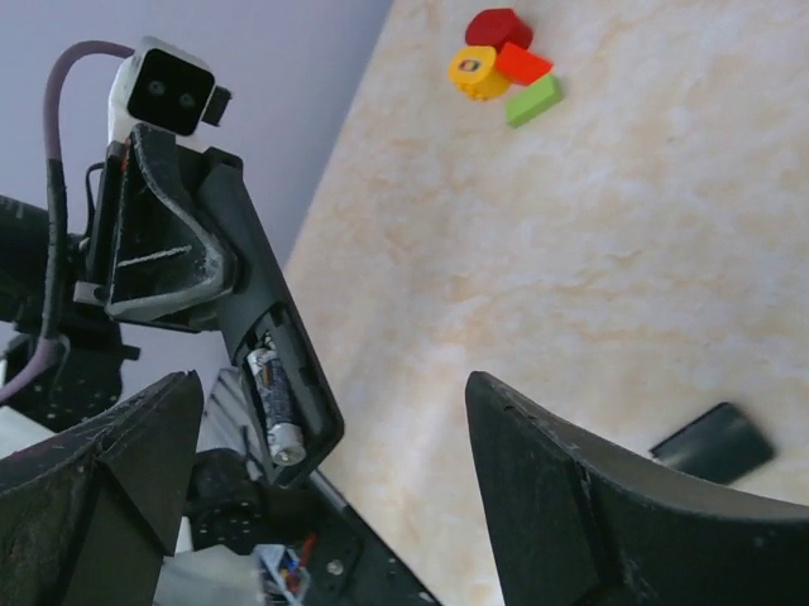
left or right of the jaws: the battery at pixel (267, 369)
left
